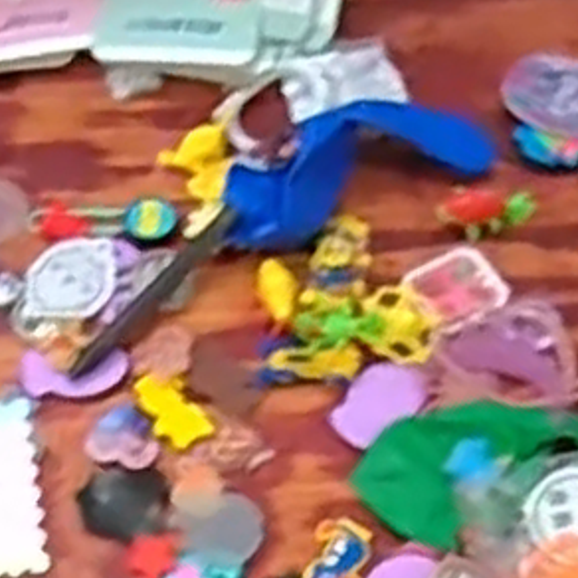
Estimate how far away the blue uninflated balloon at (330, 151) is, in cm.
48.9
